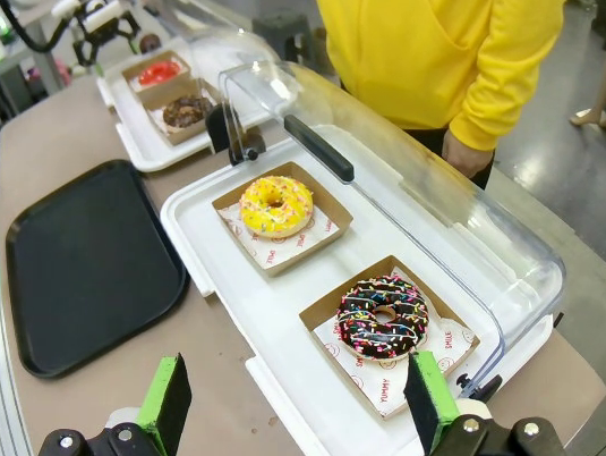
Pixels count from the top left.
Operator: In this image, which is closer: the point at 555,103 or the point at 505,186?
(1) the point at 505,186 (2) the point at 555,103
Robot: 1
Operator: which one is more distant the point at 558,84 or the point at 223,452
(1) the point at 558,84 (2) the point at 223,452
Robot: 1
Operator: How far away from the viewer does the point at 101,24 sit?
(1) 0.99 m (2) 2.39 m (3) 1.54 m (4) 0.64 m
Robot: 4
